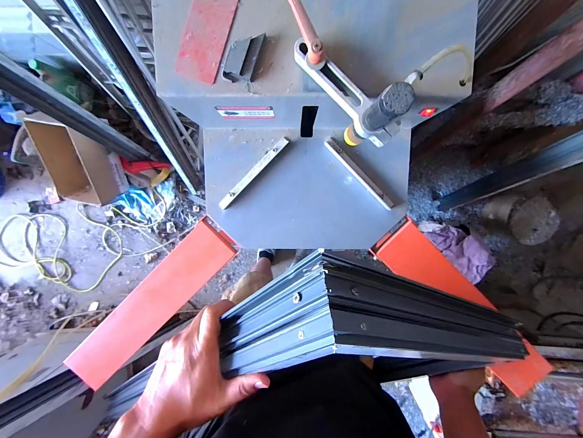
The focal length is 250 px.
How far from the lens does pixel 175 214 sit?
1400 mm

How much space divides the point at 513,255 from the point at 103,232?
2.323 m

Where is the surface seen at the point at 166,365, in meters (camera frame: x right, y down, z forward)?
(-0.157, 0.183, 0.310)

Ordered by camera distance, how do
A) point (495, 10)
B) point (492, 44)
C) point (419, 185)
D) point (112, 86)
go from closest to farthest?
point (495, 10) < point (492, 44) < point (112, 86) < point (419, 185)

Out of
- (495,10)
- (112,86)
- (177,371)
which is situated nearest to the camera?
(177,371)

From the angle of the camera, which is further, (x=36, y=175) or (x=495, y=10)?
(x=36, y=175)

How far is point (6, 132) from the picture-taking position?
4.165ft

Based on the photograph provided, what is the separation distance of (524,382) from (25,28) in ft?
6.614

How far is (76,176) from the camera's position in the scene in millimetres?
1272

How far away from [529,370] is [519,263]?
992mm

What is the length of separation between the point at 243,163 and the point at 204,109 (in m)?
0.145

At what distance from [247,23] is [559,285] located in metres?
2.083

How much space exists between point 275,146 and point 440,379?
2.139 ft

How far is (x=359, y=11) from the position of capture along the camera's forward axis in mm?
376

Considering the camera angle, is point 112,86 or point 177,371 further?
point 112,86

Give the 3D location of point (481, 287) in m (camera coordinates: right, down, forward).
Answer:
(1.153, 0.414, 1.498)

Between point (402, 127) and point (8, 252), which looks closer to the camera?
point (402, 127)

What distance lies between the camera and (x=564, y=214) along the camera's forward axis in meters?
1.406

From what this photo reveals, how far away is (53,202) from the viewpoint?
1373 millimetres

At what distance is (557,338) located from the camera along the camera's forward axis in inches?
35.87

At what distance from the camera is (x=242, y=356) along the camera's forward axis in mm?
297

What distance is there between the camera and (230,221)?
622 millimetres

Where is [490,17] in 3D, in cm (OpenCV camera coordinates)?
(45.5, -46.0, 56.4)
